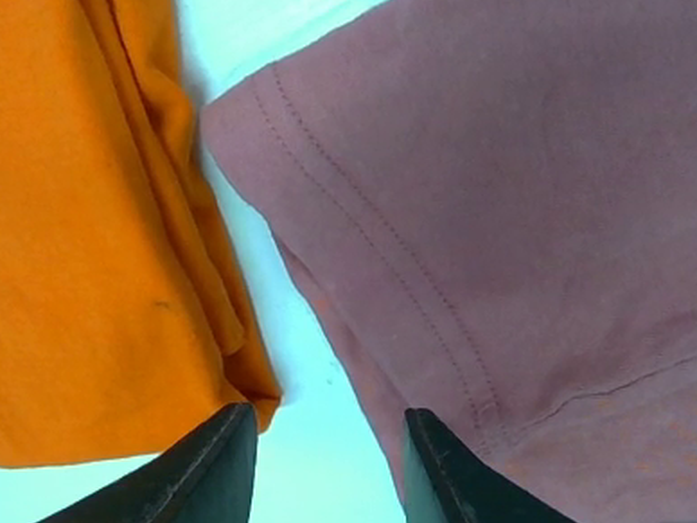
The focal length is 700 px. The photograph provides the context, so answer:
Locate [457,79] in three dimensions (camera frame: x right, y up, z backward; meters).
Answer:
(0.025, 0.042, -0.168)

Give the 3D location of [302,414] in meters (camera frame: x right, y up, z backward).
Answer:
(-0.014, -0.048, -0.216)

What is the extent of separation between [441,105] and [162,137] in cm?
6.8

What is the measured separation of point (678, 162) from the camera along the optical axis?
0.529 ft

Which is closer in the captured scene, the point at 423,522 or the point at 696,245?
the point at 423,522

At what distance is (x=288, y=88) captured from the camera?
175 mm

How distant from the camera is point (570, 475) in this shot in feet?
0.635

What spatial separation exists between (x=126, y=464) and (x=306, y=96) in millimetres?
149

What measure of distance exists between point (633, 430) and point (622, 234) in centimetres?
5.6

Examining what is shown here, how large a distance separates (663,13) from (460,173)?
54 millimetres

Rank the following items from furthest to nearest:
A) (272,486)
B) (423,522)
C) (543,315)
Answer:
(272,486) > (543,315) > (423,522)

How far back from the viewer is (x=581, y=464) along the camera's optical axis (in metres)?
0.192

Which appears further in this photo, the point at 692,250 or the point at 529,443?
the point at 529,443

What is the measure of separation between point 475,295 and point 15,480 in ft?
0.647

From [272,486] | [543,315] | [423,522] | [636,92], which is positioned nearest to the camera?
[423,522]

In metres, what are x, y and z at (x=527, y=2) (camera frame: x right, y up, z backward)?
(0.039, 0.056, -0.159)

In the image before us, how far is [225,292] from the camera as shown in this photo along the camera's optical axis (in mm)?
192

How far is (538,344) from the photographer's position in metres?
0.183

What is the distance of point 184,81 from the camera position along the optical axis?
0.602 feet

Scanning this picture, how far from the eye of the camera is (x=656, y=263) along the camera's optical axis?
17.0 cm

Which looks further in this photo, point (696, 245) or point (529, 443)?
point (529, 443)

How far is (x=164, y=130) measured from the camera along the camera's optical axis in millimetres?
176

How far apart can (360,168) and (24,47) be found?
0.081 m
